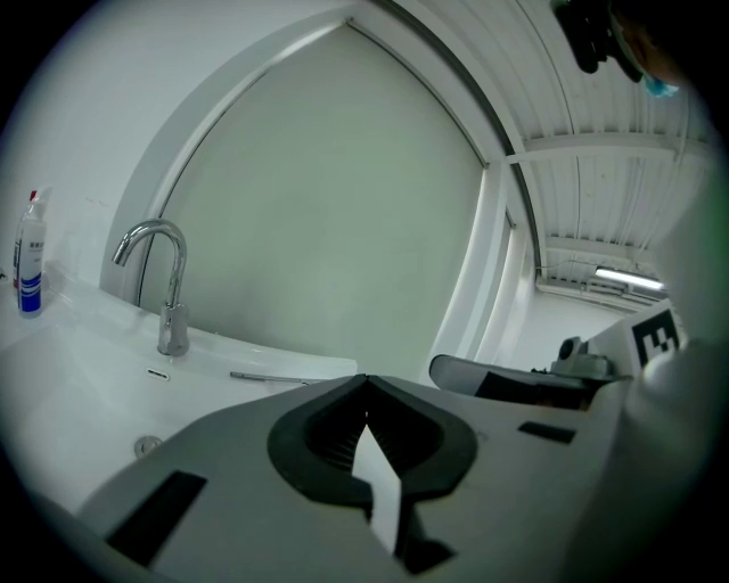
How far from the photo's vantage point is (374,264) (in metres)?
0.792

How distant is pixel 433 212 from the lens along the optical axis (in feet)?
3.097

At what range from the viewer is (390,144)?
27.94 inches

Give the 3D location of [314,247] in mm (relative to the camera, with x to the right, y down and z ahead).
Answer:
(-187, -167, 635)

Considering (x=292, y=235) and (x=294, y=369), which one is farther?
(x=292, y=235)

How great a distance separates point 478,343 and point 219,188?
246.3 cm

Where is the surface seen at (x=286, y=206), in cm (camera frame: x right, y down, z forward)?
(-27.7, -30.3, 55.1)

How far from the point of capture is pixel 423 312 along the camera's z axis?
41.46 inches

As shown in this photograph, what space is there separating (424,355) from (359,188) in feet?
3.709

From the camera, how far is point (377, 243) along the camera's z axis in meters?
0.780

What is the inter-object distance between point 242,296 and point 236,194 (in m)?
0.353

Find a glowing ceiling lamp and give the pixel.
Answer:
(625,277)

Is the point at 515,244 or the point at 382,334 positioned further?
the point at 515,244

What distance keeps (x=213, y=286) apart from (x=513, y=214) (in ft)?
9.179

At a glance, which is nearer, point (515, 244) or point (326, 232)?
point (326, 232)

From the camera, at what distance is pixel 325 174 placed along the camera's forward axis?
0.595 meters

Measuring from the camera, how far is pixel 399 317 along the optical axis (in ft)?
3.093

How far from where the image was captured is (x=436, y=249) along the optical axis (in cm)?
101.7
